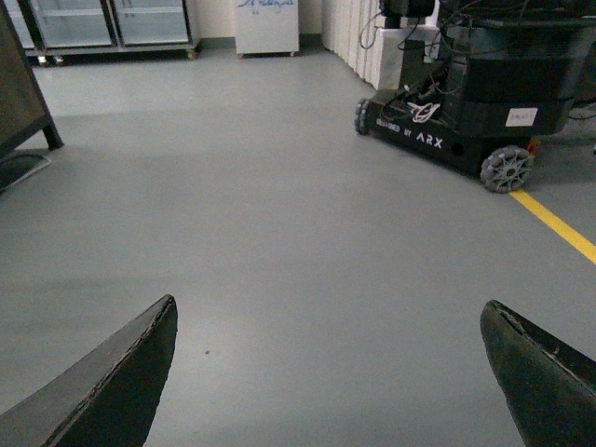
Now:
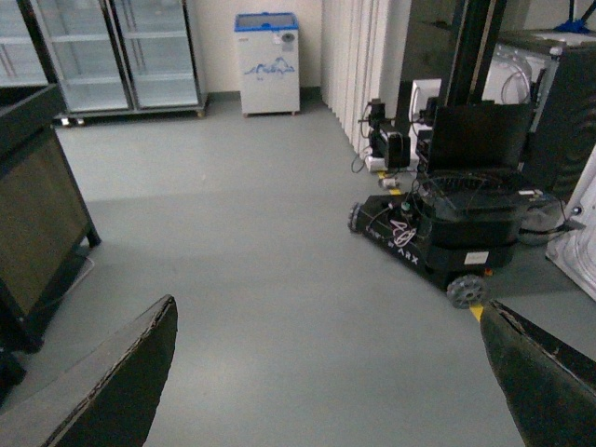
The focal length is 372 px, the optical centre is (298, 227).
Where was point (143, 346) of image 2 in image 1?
on the gripper
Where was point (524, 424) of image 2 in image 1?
on the gripper
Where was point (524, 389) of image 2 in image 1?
on the gripper
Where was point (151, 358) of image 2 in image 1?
on the gripper
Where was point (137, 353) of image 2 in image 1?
on the gripper
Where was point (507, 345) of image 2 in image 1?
on the gripper
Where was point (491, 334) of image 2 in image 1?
on the gripper
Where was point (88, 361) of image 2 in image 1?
on the gripper
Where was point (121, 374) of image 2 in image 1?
on the gripper
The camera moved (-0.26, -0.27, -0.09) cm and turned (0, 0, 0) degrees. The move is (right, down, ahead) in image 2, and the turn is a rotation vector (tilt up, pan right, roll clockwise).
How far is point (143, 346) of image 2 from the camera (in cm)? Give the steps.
Match in image 1: it moves with the camera, so can't triangulate
Depth ≈ 8.1 cm
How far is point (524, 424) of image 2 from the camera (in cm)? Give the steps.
Match in image 1: it moves with the camera, so can't triangulate
Depth ≈ 8.4 cm
